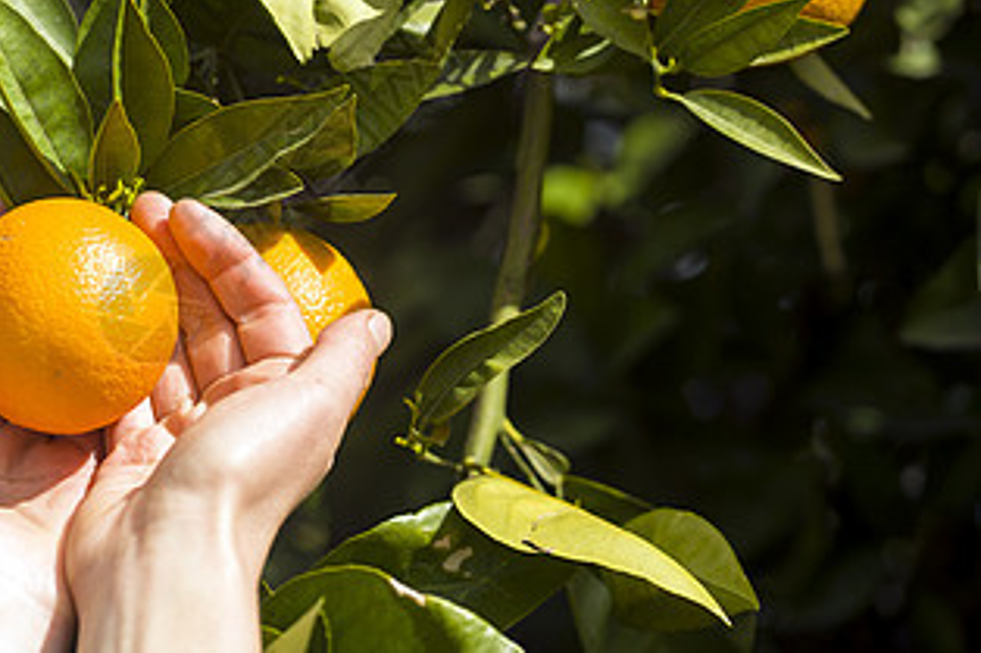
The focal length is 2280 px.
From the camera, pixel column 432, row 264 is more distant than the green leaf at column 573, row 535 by 288mm.
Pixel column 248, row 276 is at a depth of 690mm.
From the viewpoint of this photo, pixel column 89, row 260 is 659mm away.
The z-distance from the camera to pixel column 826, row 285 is 992mm.
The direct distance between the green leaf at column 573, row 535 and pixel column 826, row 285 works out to 357mm.
